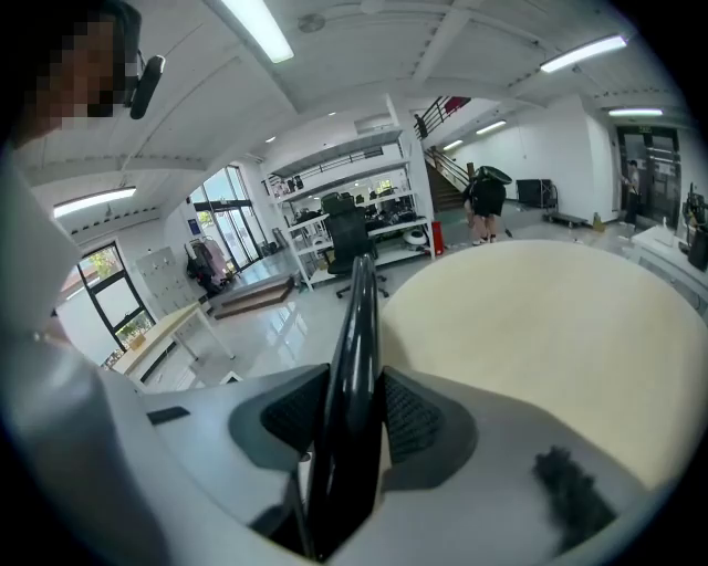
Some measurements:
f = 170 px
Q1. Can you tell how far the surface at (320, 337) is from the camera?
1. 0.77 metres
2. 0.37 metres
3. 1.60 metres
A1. 3.

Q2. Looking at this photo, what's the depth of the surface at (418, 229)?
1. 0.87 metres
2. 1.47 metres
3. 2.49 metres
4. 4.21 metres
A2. 3.

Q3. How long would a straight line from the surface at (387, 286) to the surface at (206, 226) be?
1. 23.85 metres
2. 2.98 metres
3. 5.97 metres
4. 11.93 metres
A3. 3.

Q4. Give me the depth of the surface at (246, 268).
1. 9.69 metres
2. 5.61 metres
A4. 2.

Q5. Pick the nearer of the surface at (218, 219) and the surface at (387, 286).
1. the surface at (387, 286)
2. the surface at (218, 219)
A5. 1.

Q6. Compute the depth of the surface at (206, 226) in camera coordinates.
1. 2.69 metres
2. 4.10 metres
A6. 2.

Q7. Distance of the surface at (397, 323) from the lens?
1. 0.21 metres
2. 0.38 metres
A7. 2.

